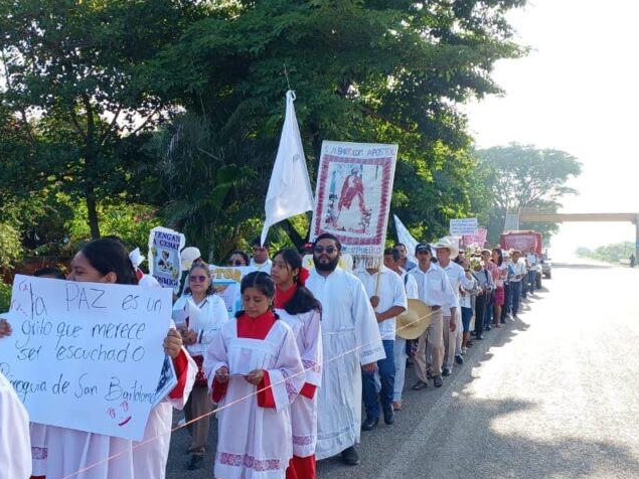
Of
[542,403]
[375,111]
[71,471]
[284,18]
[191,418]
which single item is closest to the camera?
[71,471]

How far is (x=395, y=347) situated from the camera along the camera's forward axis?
8906 millimetres

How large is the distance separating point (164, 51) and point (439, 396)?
799cm

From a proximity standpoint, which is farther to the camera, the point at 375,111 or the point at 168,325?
the point at 375,111

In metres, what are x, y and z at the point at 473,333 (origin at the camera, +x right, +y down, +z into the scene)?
(3.16, 1.94, 16.40)

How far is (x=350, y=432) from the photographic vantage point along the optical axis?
656cm

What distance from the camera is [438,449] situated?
6.88 metres

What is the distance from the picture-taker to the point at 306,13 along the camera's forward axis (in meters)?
13.1

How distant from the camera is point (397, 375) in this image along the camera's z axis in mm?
8946

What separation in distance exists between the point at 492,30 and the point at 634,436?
11.0 m

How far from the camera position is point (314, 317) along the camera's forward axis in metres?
5.05

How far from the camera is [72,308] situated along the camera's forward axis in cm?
349

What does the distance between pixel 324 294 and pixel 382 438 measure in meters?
1.52

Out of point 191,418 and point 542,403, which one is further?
point 542,403

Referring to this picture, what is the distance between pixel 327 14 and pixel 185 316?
7.46 m

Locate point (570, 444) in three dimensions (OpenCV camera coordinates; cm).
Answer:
(220, 181, 705)

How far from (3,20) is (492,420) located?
10.5 metres

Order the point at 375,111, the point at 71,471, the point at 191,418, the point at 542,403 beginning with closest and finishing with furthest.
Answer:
the point at 71,471 → the point at 191,418 → the point at 542,403 → the point at 375,111

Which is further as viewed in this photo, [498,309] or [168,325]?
[498,309]

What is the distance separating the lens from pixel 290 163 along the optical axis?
335 inches

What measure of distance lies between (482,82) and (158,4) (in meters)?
6.55

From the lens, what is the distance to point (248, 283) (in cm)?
454

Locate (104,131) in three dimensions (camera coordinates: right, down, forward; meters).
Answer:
(-4.20, -2.11, 15.01)
